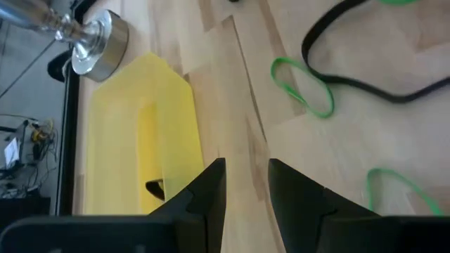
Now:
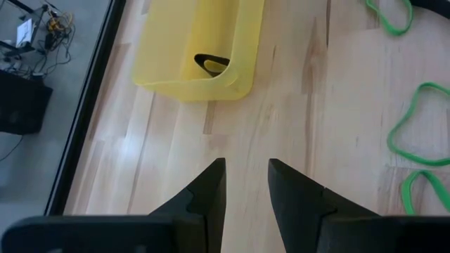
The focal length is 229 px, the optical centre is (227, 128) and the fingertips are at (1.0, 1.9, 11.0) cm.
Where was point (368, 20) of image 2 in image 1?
[292, 105]
